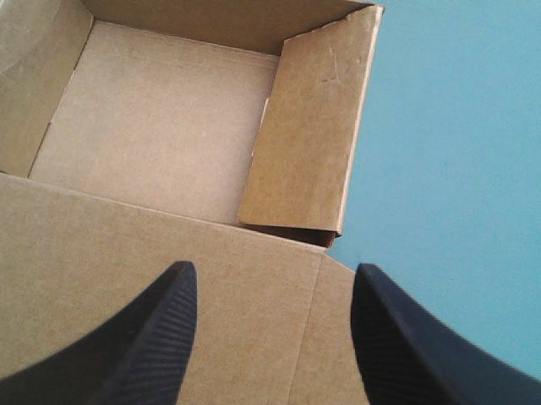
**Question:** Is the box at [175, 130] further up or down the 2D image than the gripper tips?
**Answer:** Up.

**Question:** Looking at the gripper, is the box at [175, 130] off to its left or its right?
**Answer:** Left.

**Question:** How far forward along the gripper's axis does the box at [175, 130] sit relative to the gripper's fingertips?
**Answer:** About 28.7 centimetres.

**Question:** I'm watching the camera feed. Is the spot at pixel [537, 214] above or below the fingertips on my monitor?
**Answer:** Above.

